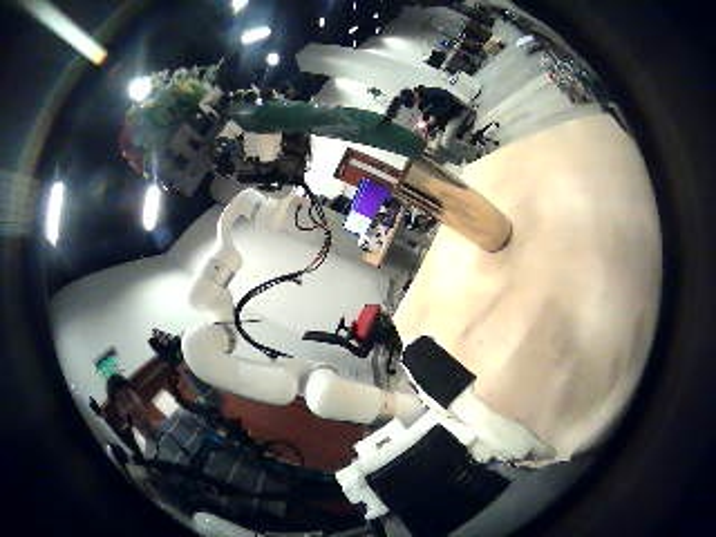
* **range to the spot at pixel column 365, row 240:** 1.43m.
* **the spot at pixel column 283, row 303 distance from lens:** 2.33m.
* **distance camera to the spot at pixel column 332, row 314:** 2.47m.
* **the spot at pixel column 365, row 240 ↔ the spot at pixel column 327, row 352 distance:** 1.58m.
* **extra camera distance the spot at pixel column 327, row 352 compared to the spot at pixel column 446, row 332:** 1.73m.
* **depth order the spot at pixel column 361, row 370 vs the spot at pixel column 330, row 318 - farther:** The spot at pixel column 330, row 318.
